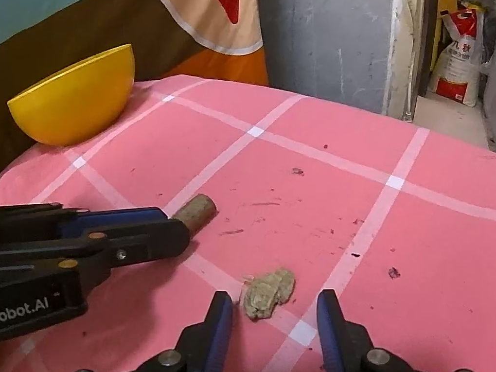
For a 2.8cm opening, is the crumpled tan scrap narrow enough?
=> yes
